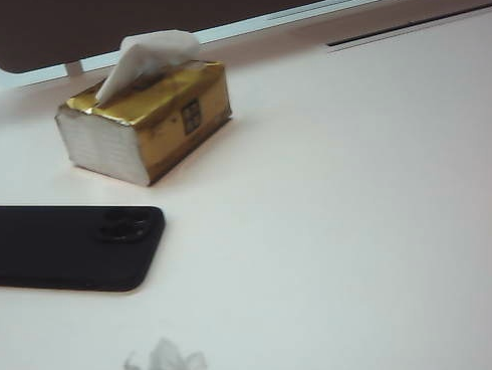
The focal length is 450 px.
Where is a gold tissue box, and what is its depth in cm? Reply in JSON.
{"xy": [148, 123], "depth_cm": 36.3}
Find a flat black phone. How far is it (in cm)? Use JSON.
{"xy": [52, 247], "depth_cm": 32.1}
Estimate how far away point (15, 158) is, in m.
0.466
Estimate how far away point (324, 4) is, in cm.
70.1
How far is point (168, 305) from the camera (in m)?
0.275
